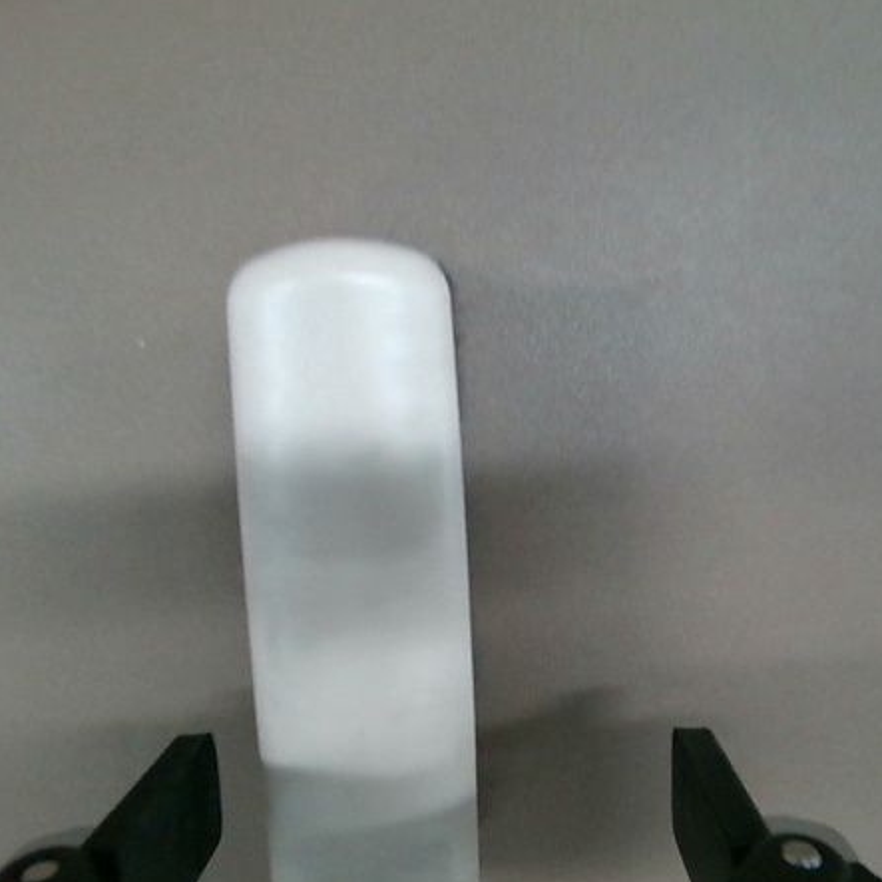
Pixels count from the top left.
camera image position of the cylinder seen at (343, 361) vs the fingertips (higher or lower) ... higher
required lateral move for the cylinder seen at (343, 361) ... left
